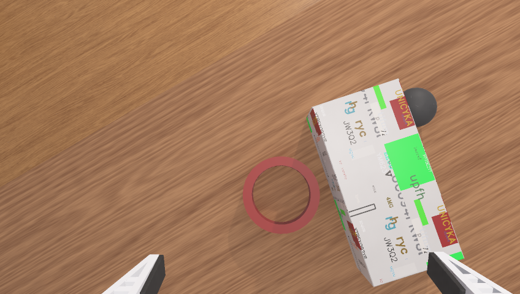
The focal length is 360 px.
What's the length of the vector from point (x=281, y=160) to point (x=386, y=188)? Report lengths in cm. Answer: 13.5 centimetres
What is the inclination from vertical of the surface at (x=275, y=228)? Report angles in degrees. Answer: 90 deg
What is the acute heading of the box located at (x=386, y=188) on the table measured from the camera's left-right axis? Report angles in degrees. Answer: 72 deg
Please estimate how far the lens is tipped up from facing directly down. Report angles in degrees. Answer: 5 deg
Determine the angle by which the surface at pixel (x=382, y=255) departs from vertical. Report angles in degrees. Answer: 90 deg
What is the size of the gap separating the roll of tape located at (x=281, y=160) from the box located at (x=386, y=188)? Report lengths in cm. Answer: 1.5 centimetres
